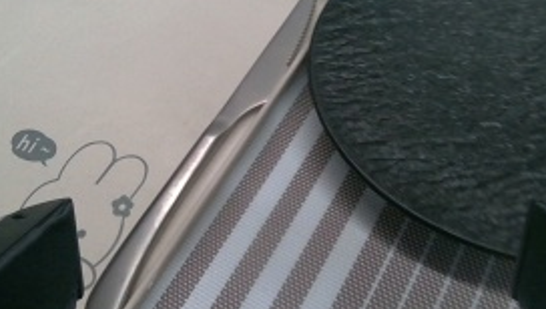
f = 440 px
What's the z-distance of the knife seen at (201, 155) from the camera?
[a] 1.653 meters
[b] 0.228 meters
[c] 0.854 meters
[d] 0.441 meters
[b]

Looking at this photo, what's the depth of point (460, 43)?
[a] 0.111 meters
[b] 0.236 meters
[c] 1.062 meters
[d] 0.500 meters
[b]

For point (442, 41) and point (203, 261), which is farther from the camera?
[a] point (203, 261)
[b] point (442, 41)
[b]

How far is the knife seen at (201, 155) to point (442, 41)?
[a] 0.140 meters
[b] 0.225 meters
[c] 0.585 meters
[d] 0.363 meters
[a]

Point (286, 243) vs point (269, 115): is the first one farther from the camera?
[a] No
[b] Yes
[a]

